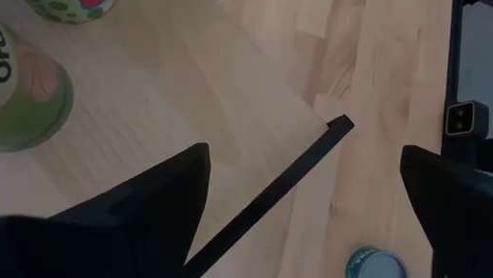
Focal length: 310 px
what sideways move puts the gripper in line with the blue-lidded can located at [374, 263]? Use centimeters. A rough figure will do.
Looks like 9 centimeters right.
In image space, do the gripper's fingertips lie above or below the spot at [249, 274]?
In the 2D image, the gripper's fingertips are above the spot at [249, 274].
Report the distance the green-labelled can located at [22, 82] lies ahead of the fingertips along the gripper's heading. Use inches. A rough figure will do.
Still 2 inches.
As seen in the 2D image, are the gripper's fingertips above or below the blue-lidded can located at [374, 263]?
In the 2D image, the gripper's fingertips are above the blue-lidded can located at [374, 263].
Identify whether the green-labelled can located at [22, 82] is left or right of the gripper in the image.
Left, as far as I can tell.
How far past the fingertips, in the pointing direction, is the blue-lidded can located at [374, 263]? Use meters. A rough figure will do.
Around 0.17 meters to go.
